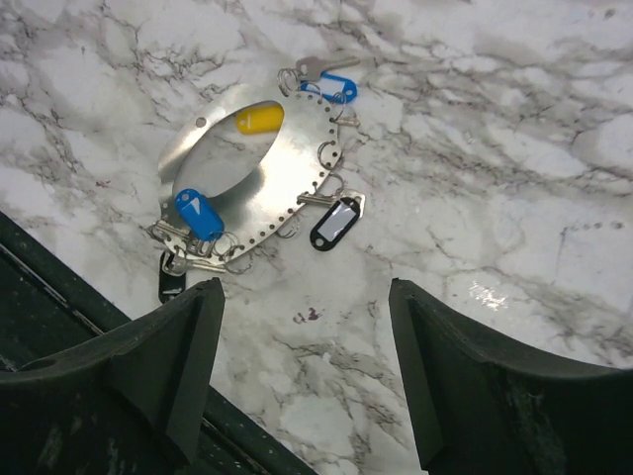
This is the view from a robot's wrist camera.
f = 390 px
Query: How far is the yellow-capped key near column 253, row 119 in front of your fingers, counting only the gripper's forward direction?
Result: 0.207 meters
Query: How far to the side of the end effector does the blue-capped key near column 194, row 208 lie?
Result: 0.093 meters left
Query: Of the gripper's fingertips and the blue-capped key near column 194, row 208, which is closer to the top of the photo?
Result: the blue-capped key near column 194, row 208
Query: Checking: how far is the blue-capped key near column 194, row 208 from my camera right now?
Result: 0.308 meters
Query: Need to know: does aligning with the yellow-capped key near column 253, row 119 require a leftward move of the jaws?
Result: yes
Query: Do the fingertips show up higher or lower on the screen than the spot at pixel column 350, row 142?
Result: lower
